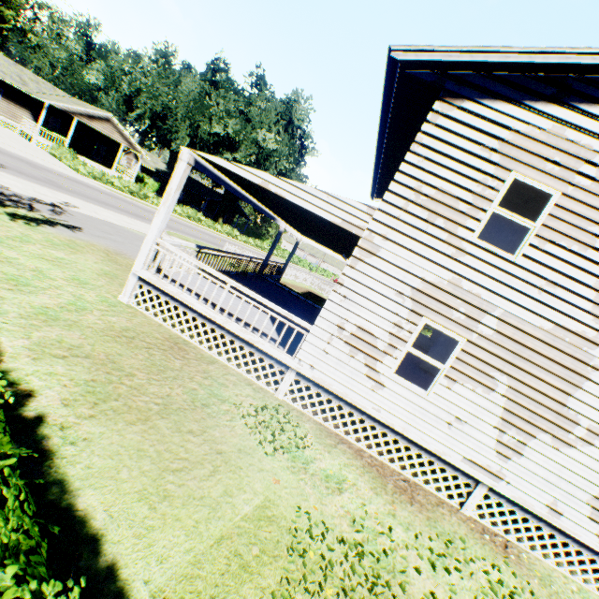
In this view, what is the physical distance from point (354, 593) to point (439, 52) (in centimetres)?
910

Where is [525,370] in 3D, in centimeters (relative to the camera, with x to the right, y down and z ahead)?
(486, 152, 644)

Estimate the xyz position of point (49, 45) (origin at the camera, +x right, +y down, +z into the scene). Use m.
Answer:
(-56.22, -57.06, 67.25)

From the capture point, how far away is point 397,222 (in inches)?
266

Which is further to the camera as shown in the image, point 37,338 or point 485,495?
point 485,495

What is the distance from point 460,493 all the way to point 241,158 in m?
39.9

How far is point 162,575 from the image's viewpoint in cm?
305

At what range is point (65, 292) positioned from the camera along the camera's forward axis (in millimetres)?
7195

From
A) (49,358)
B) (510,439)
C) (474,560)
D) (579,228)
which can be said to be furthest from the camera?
(510,439)

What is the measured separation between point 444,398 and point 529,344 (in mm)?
2100

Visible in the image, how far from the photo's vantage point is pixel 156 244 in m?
8.16

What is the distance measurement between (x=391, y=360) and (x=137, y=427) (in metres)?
5.24

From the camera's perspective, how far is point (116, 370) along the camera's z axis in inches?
219

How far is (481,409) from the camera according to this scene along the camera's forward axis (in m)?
6.66

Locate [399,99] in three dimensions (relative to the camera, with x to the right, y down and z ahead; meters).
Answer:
(2.49, -4.99, 7.48)

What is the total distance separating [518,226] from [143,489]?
1298 cm

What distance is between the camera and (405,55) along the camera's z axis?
6.02 m

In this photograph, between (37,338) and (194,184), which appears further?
(194,184)

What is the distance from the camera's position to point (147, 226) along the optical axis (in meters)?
19.9

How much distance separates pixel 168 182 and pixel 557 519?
60305 mm

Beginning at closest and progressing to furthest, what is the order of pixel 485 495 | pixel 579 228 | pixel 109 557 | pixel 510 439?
pixel 109 557
pixel 579 228
pixel 510 439
pixel 485 495

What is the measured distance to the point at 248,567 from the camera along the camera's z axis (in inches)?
138

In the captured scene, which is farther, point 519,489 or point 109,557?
point 519,489
